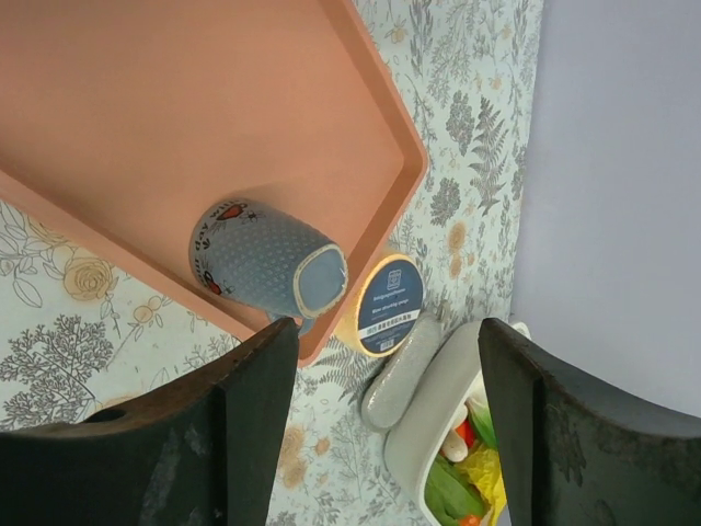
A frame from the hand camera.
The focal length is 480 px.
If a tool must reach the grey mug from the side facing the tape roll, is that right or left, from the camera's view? right
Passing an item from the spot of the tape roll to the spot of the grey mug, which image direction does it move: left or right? left
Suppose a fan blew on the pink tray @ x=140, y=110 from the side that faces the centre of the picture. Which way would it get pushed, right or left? left
